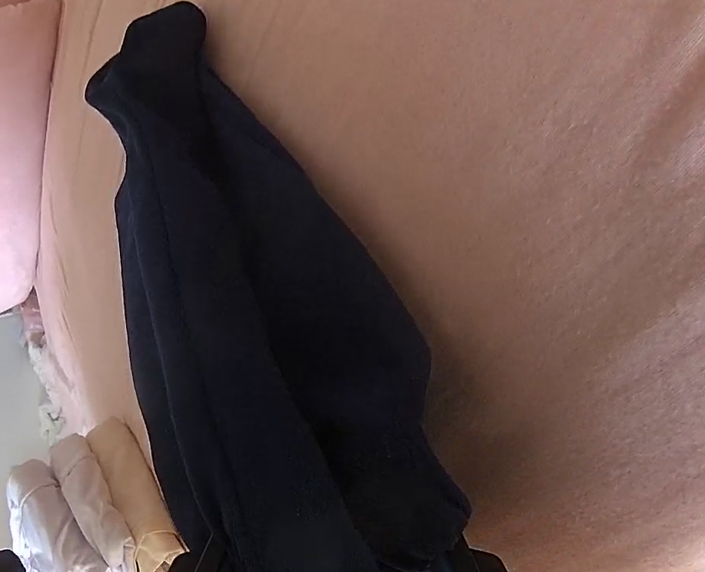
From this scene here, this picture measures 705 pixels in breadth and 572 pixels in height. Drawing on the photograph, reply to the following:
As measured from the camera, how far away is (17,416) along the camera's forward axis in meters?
1.896

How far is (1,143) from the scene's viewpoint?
26.26 inches

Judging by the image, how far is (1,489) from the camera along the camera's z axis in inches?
64.39

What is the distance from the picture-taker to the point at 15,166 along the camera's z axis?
71.6 centimetres

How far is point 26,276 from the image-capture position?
2.945ft

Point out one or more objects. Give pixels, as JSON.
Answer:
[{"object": "pink bedsheet", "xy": [649, 161]}, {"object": "dark navy garment", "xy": [264, 332]}]

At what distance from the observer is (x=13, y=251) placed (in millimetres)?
830

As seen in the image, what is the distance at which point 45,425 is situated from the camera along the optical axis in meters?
1.900
